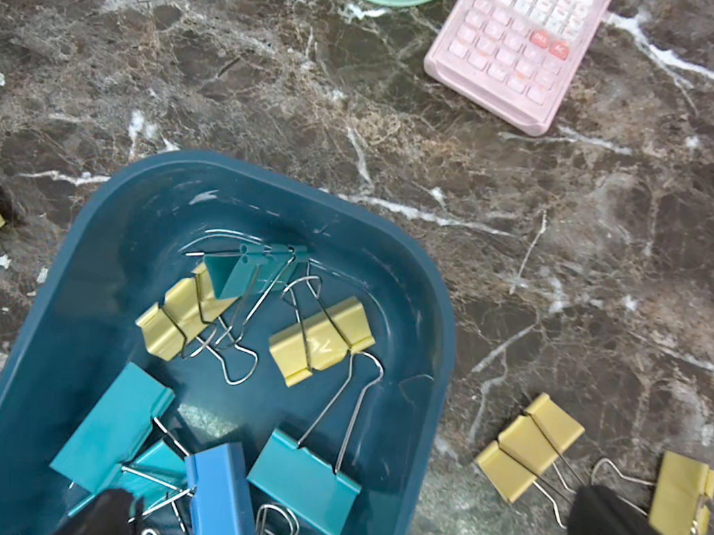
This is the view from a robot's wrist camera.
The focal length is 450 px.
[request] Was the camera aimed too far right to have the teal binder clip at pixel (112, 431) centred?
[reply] yes
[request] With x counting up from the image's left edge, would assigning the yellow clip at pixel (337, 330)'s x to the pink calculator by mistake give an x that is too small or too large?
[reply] too small
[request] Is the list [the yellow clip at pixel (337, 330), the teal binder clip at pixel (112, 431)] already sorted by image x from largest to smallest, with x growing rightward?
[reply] yes
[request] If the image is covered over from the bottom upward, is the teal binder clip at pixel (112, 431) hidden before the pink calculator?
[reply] yes
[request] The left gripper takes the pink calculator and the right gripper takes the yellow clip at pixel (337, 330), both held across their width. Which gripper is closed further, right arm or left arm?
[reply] right arm
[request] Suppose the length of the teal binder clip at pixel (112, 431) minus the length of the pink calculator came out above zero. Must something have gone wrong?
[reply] yes
